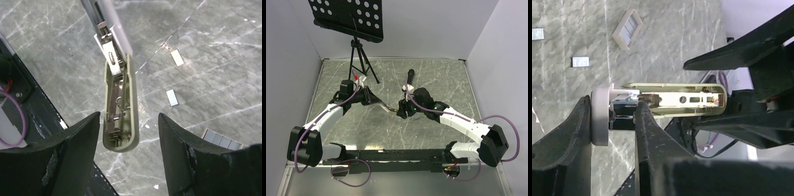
<question>does point (544, 105) exceed 20 cm in distance from the camera
Return JSON.</question>
<answer>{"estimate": true}</answer>
<question>Of the stapler near (676, 100) and the small tray near (628, 28), which sits deeper in the scene? Return JSON.</question>
<answer>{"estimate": "small tray"}</answer>
<question>How far is point (623, 97) from me, looking through this camera in centimeters? Return JSON.</question>
<answer>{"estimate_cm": 16.5}</answer>
<question>Looking at this photo, what's the depth of point (620, 6) in centimeters? Return JSON.</question>
<answer>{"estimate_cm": 38.2}</answer>
